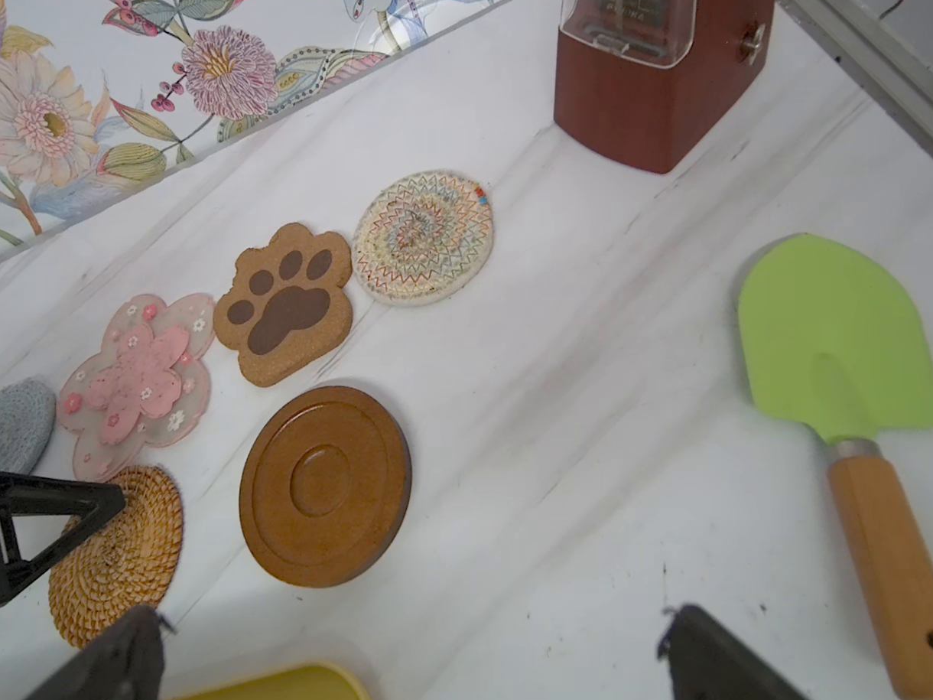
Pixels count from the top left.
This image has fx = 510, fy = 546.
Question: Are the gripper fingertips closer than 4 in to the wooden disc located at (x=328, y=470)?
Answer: No

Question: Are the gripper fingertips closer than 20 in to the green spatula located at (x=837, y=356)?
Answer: Yes

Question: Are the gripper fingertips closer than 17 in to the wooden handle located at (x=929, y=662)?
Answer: Yes

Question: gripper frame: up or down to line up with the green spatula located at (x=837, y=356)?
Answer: Down

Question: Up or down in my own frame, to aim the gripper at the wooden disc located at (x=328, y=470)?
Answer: Down

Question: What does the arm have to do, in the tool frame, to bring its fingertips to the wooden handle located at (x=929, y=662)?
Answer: Right: 6.7 in, down: 2.9 in, forward: 1.6 in

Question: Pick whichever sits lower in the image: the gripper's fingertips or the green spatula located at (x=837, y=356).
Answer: The gripper's fingertips

